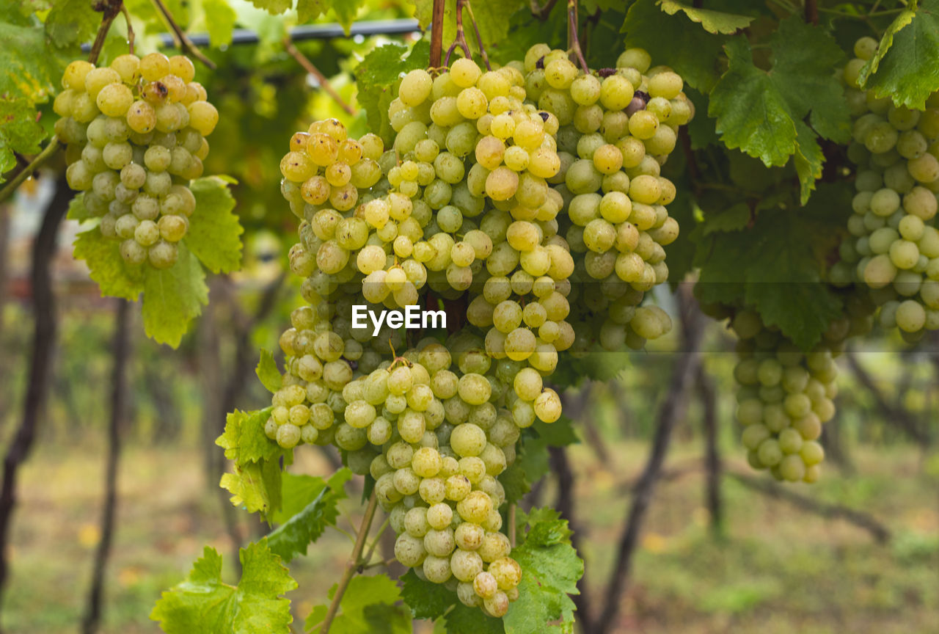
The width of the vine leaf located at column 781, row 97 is 9.4 centimetres.
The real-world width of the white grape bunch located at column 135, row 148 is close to 8.8 centimetres.
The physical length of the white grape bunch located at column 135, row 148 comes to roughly 13.5 centimetres.
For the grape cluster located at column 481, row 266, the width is 21.4 centimetres.
